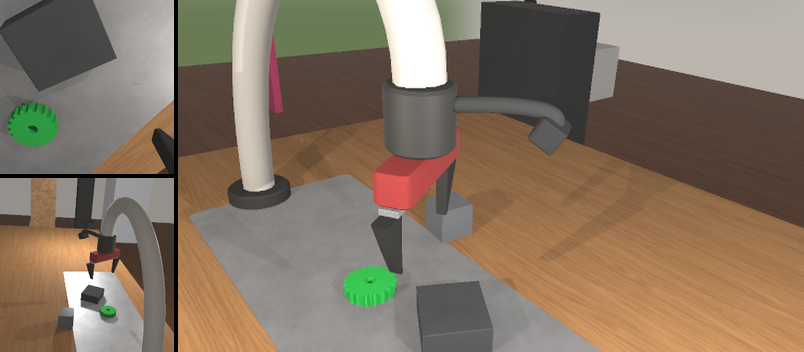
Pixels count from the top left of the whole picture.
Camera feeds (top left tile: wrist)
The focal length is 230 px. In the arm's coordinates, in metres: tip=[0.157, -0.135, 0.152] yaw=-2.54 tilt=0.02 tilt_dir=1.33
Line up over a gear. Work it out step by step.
Gear: pixel (33, 118)
Going straight down, the gripper lands at: (67, 76)
Offset right in the image ≈ -0.036 m
Offset up in the image ≈ -0.065 m
Image right, in the arm's axes = (cos(yaw), sin(yaw)) = (cos(-2.54), sin(-2.54)) = (-0.824, -0.566)
Image up, in the arm's axes = (-sin(yaw), cos(yaw)) = (0.566, -0.824)
Move = offset right × image right + offset up × image up = -0.036 × (-0.824, -0.566) + (-0.065) × (0.566, -0.824) = (-0.007, 0.074) m
Goal = tip + move = (0.157, -0.135) + (-0.007, 0.074) = (0.150, -0.061) m
Length of the move = √((-0.007)² + 0.074²) = 0.074 m
Lined up before moving (within 0.02 m)? 0.074 ≥ 0.02, so no
